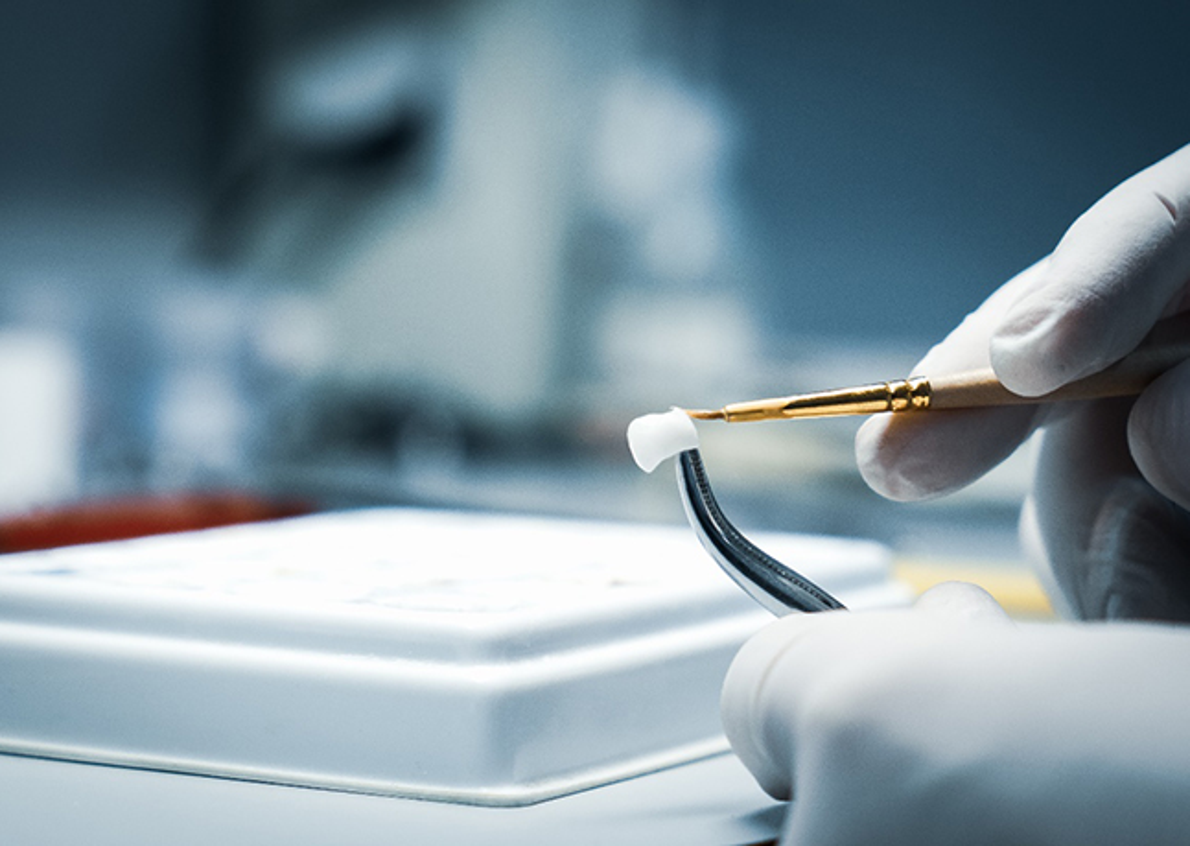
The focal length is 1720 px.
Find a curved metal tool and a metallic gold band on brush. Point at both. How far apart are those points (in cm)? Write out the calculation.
Curved metal tool: at (743, 550), depth ≈ 24.3 cm
Metallic gold band on brush: at (829, 402), depth ≈ 23.9 cm
Gap in the image plane ≈ 2.4 cm
Depth gap = 24.3 − 23.9 = 0.4 cm
Straight-line distance = √(gap in the image plane² + depth gap²) = √(2.4² + 0.4²) = 2.4 cm
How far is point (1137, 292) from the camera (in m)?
0.258
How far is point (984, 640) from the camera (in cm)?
20.7
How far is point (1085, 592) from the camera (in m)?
0.312
